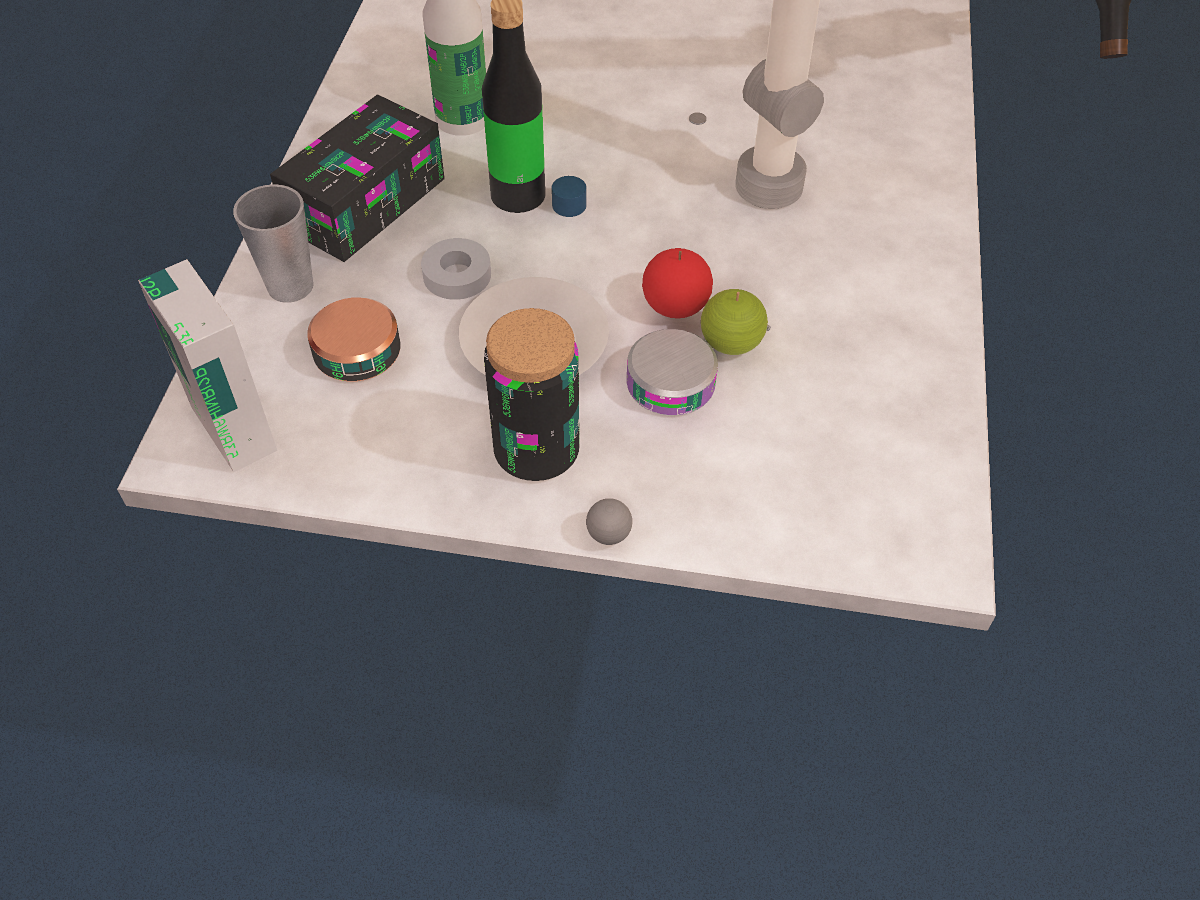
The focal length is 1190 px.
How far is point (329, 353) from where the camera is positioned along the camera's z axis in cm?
111.0

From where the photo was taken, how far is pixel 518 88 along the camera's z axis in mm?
1163

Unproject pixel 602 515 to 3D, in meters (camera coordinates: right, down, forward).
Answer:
(0.002, 0.055, 0.998)

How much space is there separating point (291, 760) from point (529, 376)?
0.871 meters

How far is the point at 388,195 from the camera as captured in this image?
1241mm

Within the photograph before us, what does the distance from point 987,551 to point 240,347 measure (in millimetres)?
654

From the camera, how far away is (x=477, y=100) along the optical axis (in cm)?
133.2

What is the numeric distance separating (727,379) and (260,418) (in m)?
0.434

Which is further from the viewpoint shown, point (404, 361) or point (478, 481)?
point (404, 361)

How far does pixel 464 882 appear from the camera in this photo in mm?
1492

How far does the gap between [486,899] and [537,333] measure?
0.835 metres

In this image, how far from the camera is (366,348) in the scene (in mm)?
1114

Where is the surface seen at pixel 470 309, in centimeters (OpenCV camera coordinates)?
(-12.8, -13.8, 116.9)

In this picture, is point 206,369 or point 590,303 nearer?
point 206,369

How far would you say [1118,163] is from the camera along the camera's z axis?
2347 mm

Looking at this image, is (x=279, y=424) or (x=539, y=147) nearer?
(x=279, y=424)

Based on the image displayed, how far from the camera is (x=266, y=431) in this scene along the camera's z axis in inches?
41.64
